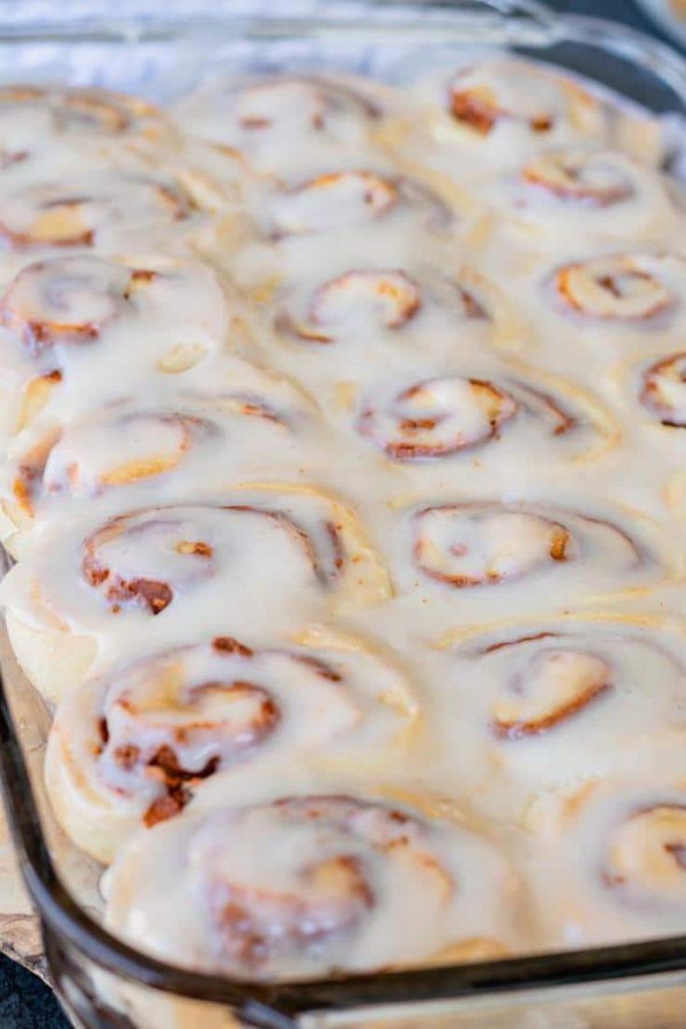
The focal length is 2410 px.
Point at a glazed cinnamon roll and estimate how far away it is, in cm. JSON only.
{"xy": [313, 890], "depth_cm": 42.5}
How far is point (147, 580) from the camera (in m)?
0.494
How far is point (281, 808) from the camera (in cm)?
44.3
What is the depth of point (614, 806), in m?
0.457
